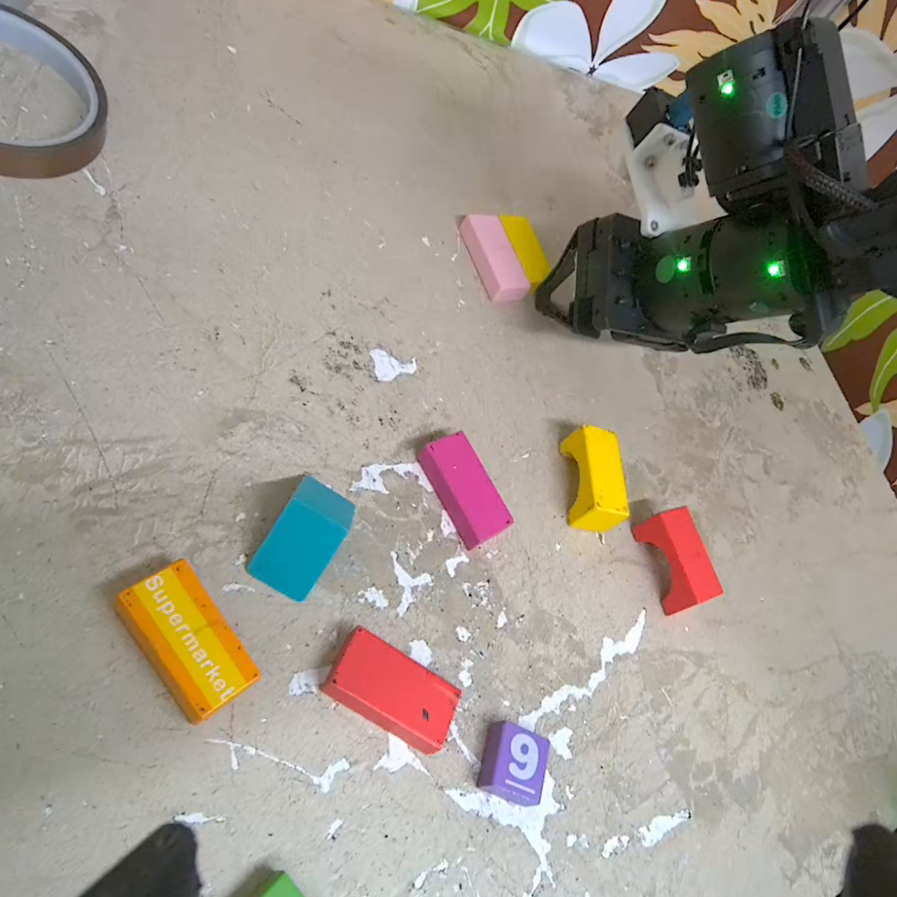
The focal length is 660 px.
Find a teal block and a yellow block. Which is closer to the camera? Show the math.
Teal block: at (302, 544), depth ≈ 30.3 cm
Yellow block: at (191, 645), depth ≈ 26.3 cm
Comparison: 26.3 < 30.3
Answer: yellow block
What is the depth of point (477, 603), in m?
0.362
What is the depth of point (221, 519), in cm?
30.5
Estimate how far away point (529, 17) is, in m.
0.647
